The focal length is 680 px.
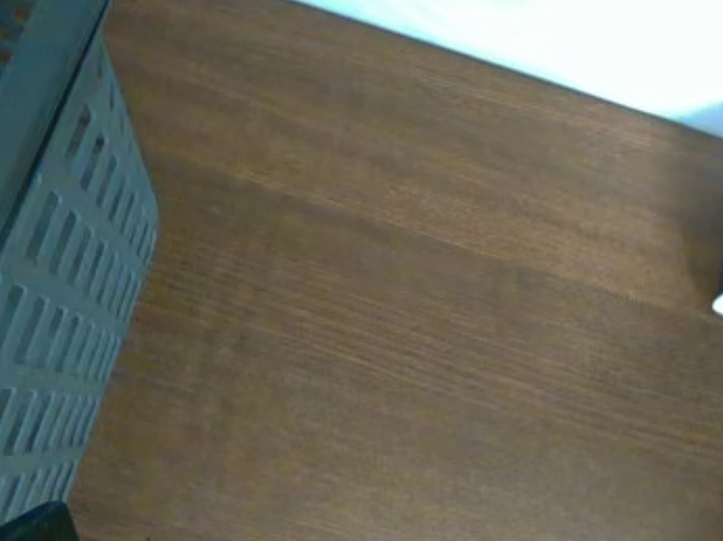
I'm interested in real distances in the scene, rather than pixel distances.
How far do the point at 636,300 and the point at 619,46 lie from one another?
181mm

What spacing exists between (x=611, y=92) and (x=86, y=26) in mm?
418

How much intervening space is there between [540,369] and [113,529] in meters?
0.301

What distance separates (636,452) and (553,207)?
18.8 cm

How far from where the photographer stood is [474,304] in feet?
1.569

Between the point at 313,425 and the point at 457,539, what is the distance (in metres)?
0.122

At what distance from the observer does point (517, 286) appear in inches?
19.00

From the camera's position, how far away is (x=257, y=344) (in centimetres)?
46.7

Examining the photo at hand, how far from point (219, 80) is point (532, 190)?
0.805 ft

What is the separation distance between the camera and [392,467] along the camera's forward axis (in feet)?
1.472

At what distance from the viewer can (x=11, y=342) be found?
10.18 inches

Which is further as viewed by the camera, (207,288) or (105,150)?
(207,288)

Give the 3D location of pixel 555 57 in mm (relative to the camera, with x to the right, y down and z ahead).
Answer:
(145, -159, 499)

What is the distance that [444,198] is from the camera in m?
0.498

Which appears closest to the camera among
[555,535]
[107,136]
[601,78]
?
[107,136]

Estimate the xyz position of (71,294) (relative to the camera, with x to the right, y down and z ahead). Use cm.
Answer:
(-12.9, 1.1, 31.5)

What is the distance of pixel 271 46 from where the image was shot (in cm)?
52.3

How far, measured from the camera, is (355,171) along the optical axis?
1.642 ft

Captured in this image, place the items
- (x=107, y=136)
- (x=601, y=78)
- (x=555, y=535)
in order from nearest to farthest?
1. (x=107, y=136)
2. (x=555, y=535)
3. (x=601, y=78)

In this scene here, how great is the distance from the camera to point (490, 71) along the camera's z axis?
1.720 ft

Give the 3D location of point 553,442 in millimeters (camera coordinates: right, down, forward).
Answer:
(133, 119, 455)

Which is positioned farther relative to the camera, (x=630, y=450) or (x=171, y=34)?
(x=171, y=34)

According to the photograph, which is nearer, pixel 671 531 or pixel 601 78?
pixel 671 531
